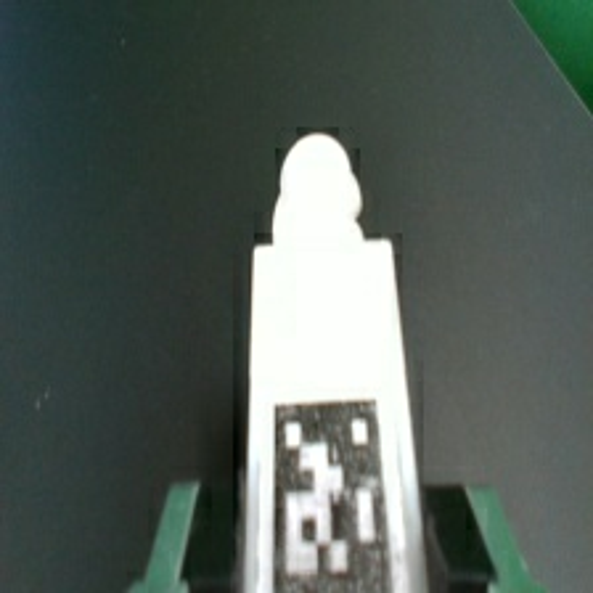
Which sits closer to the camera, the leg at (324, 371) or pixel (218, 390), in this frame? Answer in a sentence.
Of the leg at (324, 371) and pixel (218, 390), the one in front from the camera's view is the leg at (324, 371).

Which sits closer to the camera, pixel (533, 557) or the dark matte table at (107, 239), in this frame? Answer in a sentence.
Of pixel (533, 557) and the dark matte table at (107, 239), the one in front from the camera's view is pixel (533, 557).

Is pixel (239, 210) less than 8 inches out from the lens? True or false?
True

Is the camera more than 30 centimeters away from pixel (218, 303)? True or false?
False

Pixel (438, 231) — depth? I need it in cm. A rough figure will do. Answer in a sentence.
In camera coordinates, pixel (438, 231) has a depth of 13 centimeters.

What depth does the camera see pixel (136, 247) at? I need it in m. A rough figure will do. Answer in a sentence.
Pixel (136, 247) has a depth from the camera of 0.13 meters.

